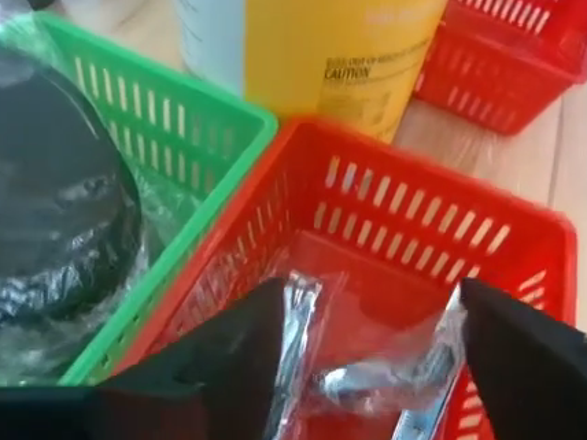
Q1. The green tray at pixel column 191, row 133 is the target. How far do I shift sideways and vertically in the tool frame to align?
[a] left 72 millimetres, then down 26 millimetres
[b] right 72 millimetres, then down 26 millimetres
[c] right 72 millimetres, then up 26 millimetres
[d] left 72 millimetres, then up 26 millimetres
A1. [d]

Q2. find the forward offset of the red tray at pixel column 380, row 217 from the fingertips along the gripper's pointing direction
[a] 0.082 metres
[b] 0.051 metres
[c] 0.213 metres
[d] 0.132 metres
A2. [a]

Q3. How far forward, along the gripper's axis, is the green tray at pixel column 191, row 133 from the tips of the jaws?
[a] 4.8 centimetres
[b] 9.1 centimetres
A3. [b]

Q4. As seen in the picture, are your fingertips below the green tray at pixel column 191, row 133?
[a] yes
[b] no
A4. [a]

